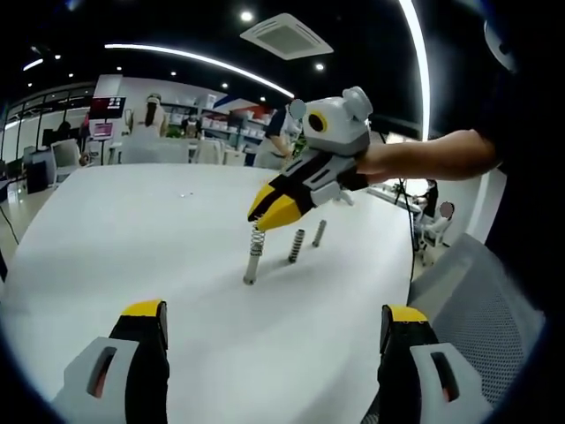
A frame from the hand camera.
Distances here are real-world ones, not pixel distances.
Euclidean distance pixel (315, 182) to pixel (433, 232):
348.7 centimeters.
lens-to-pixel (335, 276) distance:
29.6 centimeters.
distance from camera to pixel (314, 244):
39.0 centimeters.
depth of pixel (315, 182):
19.7 centimeters.
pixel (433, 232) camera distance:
245.0 centimeters.
